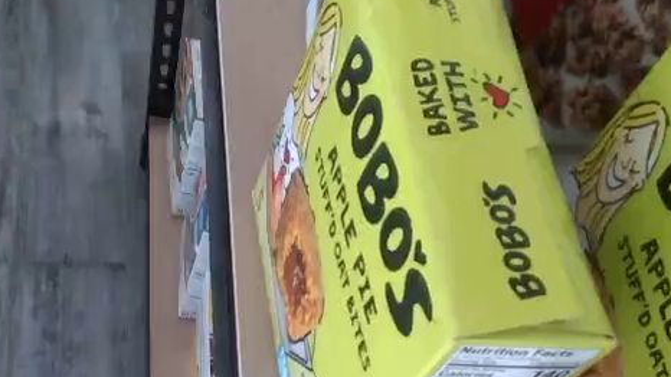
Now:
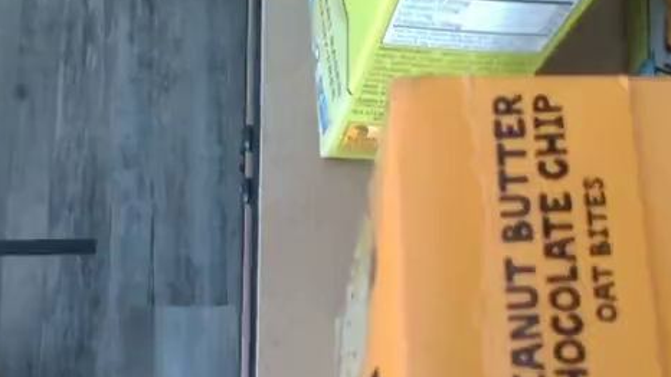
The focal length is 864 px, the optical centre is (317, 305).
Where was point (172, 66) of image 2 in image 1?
[75, 338]
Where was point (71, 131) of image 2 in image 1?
out of view
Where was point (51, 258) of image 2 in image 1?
out of view
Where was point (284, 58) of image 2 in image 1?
out of view
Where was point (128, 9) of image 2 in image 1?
[33, 286]
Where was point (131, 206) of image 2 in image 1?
out of view
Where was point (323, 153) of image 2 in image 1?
out of view
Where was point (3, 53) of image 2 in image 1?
out of view
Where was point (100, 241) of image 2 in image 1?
out of view
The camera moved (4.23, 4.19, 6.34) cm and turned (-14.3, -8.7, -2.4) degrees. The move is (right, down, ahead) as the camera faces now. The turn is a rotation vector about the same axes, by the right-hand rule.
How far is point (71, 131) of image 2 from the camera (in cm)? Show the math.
Match in image 1: out of view, so can't triangulate
Depth ≈ 103.5 cm
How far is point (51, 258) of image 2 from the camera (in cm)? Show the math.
Match in image 1: out of view, so can't triangulate
Depth ≈ 99.2 cm
